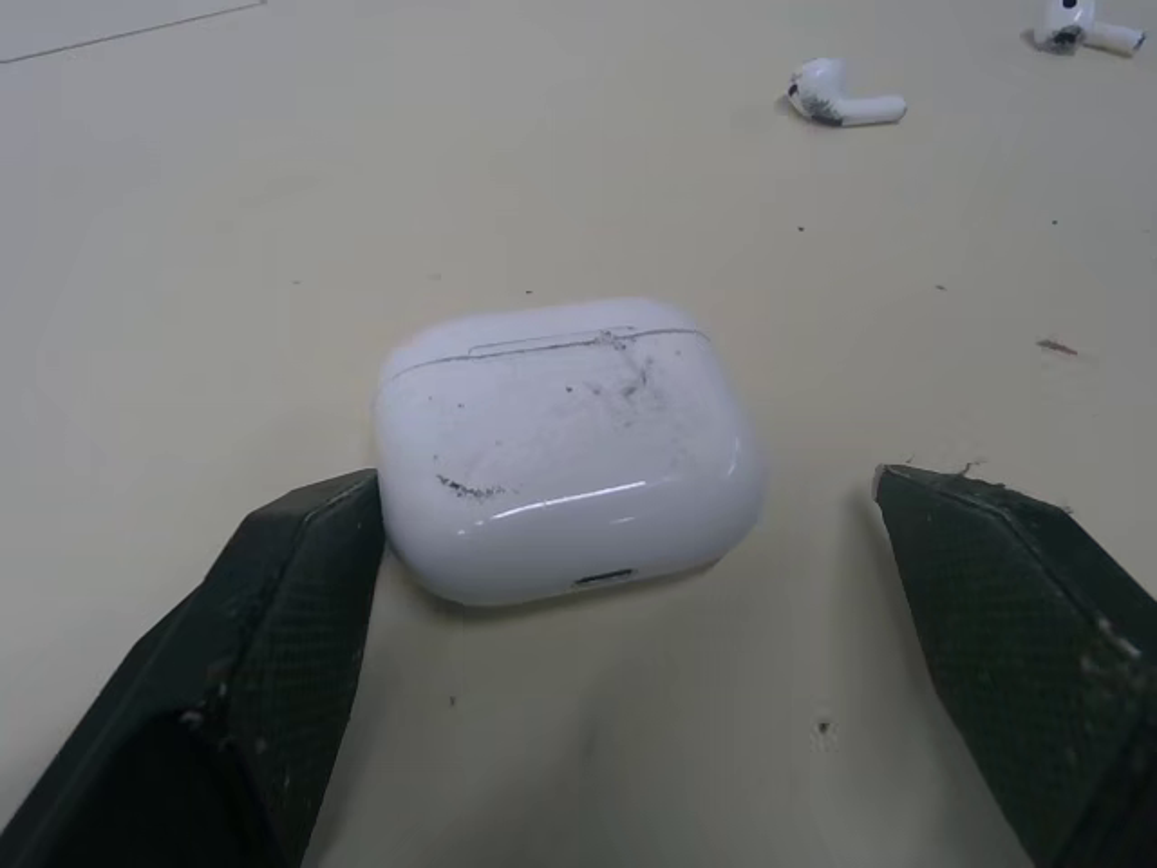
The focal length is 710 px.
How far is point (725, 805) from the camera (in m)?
0.08
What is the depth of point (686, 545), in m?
0.09
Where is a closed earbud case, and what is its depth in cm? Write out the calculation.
Location: (564, 443)
Opposite edges: (381, 479), (746, 418)
Size in pixels = √((746 - 381)² + (479 - 418)²) = 370 px
Physical size ≈ 4.8 cm
Depth = focal length × physical size / size in pixels = 710 × 4.8 / 370 = 9.2 cm
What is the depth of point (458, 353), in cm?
9.6
